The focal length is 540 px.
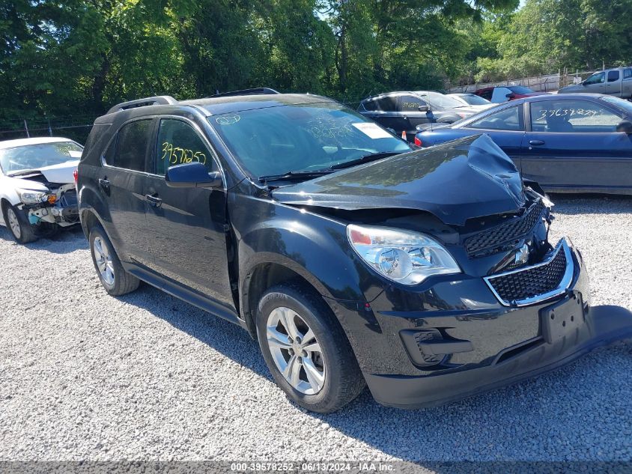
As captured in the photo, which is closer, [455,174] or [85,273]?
[455,174]

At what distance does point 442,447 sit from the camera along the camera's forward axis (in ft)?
9.02

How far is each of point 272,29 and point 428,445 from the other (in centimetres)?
2412

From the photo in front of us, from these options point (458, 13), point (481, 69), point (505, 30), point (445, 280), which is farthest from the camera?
point (505, 30)

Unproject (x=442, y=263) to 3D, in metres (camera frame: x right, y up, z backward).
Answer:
(0.61, -0.13, -2.60)

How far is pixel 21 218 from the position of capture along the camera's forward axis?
8.31 metres

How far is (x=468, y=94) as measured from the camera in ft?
60.5

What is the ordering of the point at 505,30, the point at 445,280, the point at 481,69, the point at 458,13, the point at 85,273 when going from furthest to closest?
the point at 505,30 → the point at 481,69 → the point at 458,13 → the point at 85,273 → the point at 445,280

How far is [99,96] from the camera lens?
19802 millimetres

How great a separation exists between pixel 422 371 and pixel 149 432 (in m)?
1.67

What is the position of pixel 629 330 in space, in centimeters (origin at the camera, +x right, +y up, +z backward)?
(188, -56, -323)

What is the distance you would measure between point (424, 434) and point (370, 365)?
54 centimetres

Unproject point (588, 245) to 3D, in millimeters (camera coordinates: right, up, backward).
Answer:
(2775, -92, -5475)

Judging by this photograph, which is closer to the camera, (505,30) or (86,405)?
(86,405)

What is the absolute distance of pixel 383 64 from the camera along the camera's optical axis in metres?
30.4

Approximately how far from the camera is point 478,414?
2980mm

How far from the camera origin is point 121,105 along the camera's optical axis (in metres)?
5.58

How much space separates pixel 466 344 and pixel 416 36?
99.7ft

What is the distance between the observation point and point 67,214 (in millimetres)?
8151

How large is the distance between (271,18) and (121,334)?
22.2 metres

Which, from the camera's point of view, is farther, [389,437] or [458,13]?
[458,13]

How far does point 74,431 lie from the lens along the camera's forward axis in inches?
128

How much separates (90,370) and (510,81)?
139 feet
